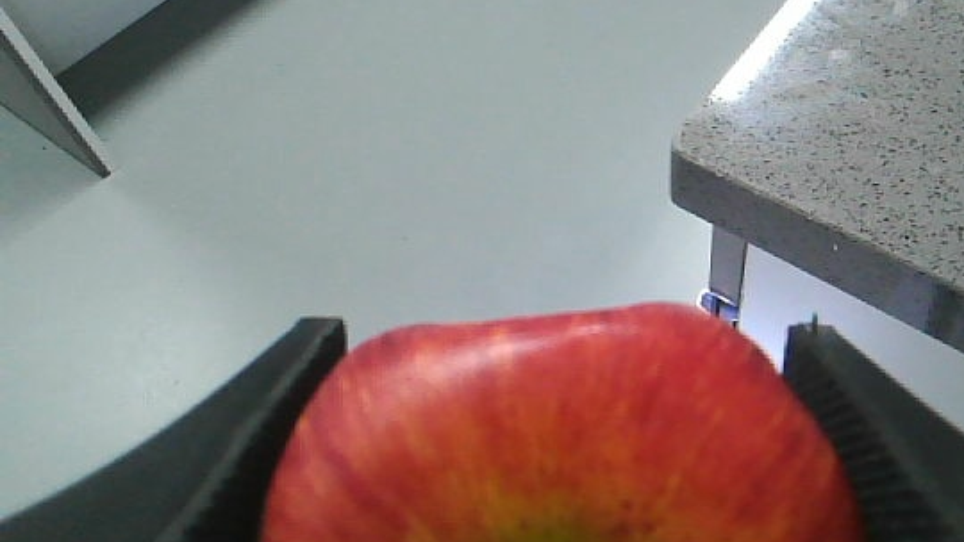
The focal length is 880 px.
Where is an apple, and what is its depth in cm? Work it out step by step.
Pixel: (616, 464)
Edge pixels: (281, 461), (838, 461)
Size in pixels = 838 − 281 = 557 px
Real size ≈ 5.5 cm
Depth = focal length × real size / size in pixels = 880 × 5.5 / 557 = 8.7 cm
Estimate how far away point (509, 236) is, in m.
1.400
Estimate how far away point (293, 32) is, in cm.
175.6
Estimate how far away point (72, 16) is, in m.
1.704
